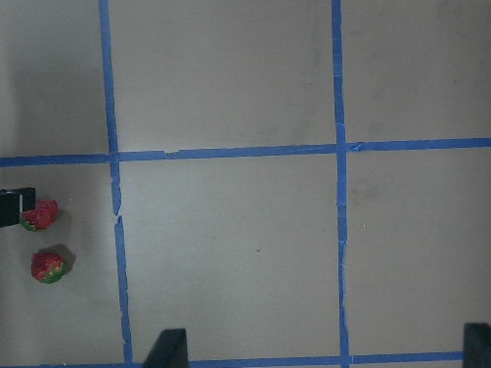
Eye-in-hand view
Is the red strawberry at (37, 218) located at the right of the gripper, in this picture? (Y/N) N
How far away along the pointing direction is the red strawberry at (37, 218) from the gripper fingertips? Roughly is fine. Around 12 in to go.
